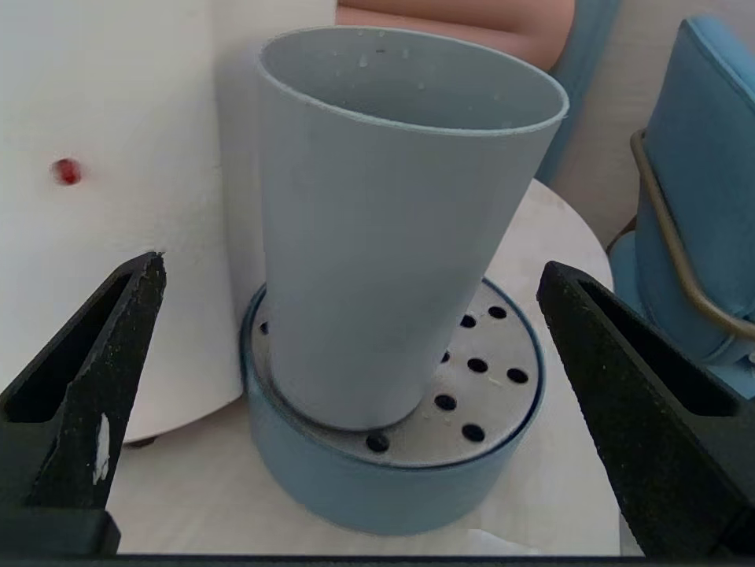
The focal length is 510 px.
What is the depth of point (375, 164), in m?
0.108
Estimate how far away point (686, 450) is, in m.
0.077
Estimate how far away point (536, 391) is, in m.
0.202
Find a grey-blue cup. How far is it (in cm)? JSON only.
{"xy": [394, 209], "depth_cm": 11.6}
